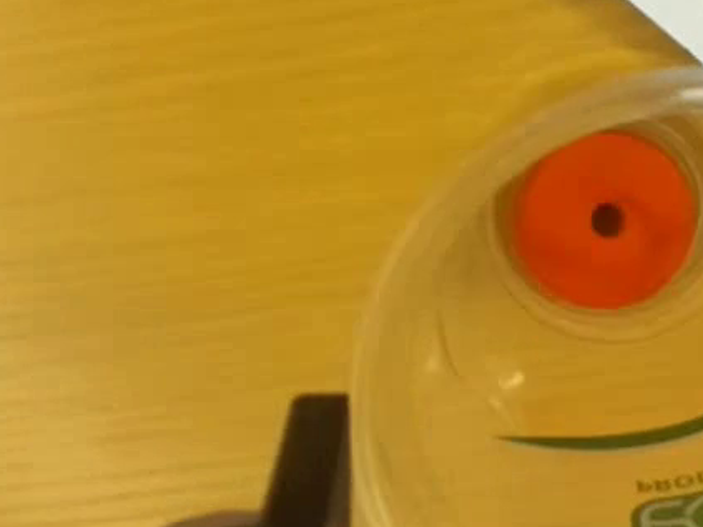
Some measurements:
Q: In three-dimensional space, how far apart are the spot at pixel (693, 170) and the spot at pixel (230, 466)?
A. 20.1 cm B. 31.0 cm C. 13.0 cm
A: C
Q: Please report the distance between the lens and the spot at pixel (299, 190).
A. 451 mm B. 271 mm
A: B
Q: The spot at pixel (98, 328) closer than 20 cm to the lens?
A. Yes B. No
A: B
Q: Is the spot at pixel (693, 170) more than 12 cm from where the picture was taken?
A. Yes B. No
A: A
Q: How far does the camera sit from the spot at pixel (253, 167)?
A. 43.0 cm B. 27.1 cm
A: B
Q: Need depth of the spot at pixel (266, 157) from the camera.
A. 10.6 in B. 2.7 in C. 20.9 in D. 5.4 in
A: A
